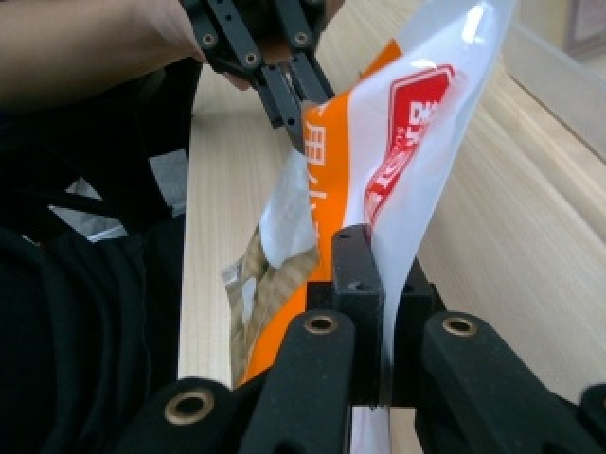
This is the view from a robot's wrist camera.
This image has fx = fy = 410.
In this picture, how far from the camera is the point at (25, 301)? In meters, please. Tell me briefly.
The point at (25, 301) appears at a camera distance of 0.290 meters.

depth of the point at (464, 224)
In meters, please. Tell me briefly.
From the lens, the point at (464, 224) is about 0.223 meters away.

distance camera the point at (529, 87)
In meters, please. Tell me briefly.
From the lens, the point at (529, 87) is about 0.261 meters away.

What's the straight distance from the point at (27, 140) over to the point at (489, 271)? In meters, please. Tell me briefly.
Measured point to point, the point at (27, 140) and the point at (489, 271) are 0.464 meters apart.

